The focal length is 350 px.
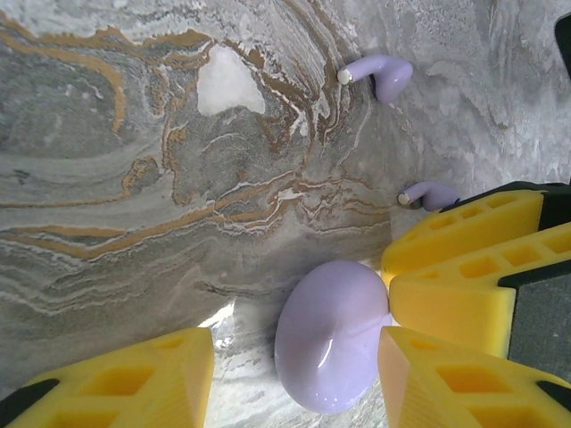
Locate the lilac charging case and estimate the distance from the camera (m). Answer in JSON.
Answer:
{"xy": [330, 342], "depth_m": 0.101}

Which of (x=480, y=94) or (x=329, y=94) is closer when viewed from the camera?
(x=329, y=94)

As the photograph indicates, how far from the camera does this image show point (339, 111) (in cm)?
12.4

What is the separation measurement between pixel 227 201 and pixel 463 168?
6.19 inches

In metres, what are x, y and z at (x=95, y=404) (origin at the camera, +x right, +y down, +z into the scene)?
(-0.033, 0.032, 0.058)

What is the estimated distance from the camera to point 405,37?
147 millimetres

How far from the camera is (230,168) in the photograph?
0.10m

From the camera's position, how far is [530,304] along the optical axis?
88mm

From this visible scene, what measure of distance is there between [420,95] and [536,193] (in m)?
0.06

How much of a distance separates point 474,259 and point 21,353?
118 millimetres

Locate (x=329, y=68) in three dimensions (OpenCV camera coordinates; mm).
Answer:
(13, -50, 118)

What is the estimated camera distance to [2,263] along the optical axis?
0.213 feet

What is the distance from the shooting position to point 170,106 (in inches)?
3.28

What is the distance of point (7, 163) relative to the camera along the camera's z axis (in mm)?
64

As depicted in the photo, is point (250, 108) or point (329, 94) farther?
point (329, 94)

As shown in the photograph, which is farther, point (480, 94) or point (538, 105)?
point (538, 105)

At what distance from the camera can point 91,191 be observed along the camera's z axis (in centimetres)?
7.4

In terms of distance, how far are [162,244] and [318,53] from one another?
7.8 centimetres
